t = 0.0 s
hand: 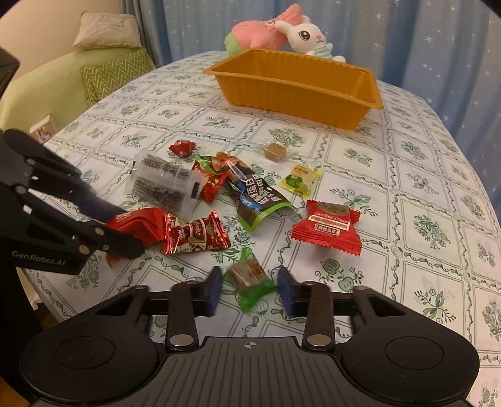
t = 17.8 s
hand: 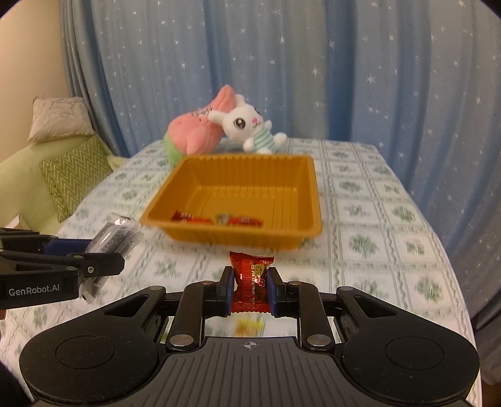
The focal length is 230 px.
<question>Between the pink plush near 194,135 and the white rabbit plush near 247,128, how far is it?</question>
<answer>12.7 cm.</answer>
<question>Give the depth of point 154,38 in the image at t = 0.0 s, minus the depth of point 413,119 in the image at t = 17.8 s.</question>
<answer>44.1 cm.</answer>
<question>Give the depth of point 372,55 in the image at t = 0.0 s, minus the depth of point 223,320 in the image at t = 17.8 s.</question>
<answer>26.4 cm.</answer>
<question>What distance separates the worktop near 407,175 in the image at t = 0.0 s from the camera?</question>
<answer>25.8 cm.</answer>
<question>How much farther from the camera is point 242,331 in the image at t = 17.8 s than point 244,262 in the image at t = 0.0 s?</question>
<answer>9.0 cm.</answer>
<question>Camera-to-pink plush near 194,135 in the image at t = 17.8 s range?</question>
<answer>51.3 cm.</answer>
